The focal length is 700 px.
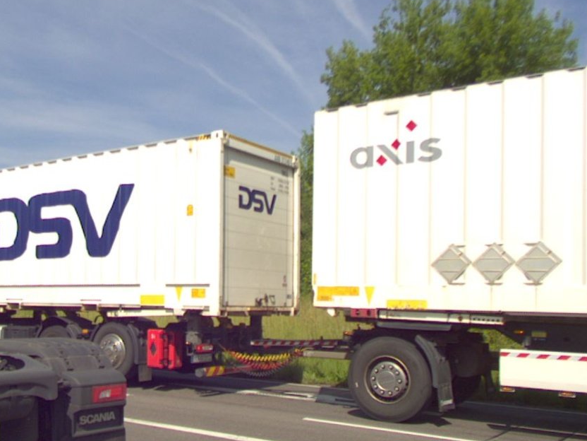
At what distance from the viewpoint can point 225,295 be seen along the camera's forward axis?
409 inches

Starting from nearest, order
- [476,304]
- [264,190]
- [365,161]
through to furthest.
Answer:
[476,304] → [365,161] → [264,190]

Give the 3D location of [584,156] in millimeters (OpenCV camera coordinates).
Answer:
(3003, -633, 8452)

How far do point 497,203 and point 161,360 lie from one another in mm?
5349

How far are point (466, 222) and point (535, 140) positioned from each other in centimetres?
111

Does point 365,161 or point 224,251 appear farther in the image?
point 224,251

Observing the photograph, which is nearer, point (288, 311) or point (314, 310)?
point (288, 311)

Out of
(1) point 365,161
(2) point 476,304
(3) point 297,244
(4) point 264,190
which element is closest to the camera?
(2) point 476,304

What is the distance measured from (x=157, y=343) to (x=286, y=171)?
3293 millimetres

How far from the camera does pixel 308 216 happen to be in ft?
38.1

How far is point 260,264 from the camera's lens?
10117 mm

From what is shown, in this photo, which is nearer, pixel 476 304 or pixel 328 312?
pixel 476 304

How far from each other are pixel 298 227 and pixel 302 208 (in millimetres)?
308

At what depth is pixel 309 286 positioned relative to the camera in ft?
37.8

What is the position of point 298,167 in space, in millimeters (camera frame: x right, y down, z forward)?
(35, -808, 11425)

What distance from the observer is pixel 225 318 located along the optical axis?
10.4 metres

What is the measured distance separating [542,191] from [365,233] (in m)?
2.02

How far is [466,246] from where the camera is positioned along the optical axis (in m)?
8.88

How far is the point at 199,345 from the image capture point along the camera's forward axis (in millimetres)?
10636

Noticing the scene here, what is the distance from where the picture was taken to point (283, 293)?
35.2 ft

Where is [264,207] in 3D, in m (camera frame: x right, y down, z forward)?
(-0.43, -0.18, 10.22)

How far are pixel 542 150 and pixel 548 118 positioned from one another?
0.33 m

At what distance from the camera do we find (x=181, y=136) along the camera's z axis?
1090cm
